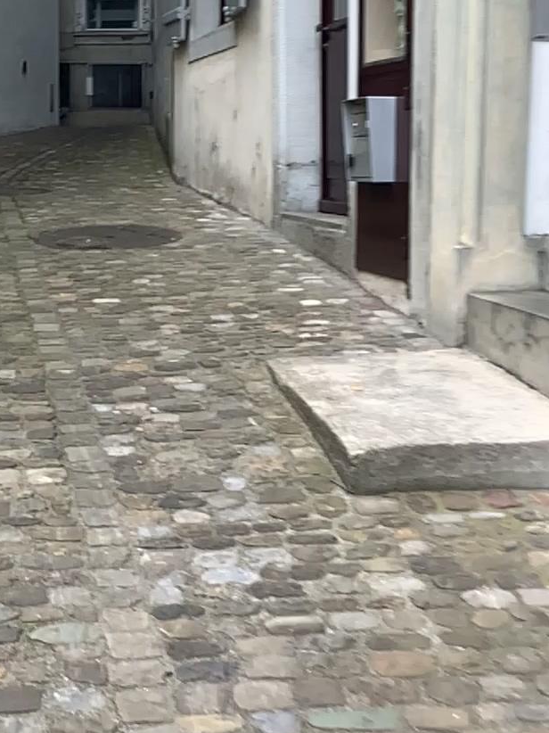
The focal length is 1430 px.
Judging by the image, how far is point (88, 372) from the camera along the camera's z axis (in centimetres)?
433

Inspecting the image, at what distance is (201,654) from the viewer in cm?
270

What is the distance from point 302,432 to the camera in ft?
12.6

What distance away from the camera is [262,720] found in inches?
98.2

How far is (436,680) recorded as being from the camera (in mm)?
2648

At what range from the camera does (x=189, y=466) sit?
3.58 metres

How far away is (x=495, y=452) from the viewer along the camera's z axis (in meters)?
3.55

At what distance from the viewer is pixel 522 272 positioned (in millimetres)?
4620
